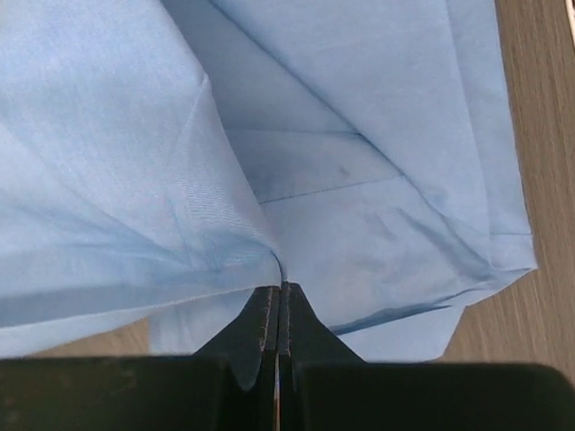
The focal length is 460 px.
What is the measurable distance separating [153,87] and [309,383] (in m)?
0.154

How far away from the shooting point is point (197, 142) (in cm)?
17.2

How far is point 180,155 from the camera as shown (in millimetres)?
173

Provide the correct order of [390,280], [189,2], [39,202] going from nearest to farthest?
[39,202]
[189,2]
[390,280]

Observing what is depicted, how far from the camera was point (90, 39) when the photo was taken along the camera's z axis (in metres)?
0.170

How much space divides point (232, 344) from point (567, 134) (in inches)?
13.37

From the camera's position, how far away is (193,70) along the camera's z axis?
16.9 cm

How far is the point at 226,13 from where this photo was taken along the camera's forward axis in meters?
0.270

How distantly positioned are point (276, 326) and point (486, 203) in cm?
25.2

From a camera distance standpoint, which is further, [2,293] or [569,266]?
[569,266]

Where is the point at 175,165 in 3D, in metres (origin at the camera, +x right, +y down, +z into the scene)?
(-0.042, -0.019, 0.174)

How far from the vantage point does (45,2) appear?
0.168 metres

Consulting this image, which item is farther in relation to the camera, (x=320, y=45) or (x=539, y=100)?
(x=539, y=100)

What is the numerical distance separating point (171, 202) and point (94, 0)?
0.077 m

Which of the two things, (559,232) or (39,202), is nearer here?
(39,202)

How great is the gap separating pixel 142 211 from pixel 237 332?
0.098 meters

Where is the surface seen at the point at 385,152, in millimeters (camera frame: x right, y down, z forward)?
(64, -40, 299)

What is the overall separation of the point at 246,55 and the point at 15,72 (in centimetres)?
13.7

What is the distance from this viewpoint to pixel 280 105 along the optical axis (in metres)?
0.285

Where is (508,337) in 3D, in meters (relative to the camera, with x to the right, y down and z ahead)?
(0.176, 0.097, 0.357)

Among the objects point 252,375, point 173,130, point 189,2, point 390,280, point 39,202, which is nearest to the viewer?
point 252,375

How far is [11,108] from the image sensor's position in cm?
17.4

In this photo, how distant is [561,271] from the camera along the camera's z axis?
35.6 centimetres
